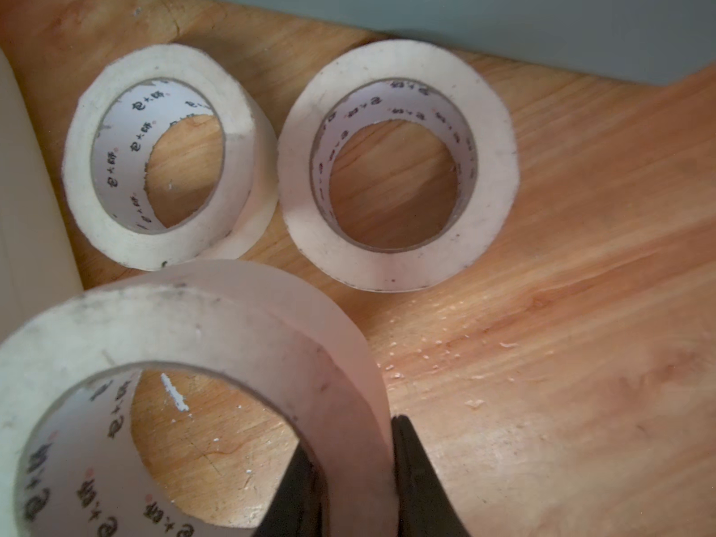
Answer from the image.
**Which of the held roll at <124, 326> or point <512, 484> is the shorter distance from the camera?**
held roll at <124, 326>

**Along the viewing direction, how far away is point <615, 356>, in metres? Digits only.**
0.166

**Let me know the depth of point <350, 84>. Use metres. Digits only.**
0.151

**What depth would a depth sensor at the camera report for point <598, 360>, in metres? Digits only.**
0.167

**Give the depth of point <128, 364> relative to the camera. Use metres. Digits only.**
0.065

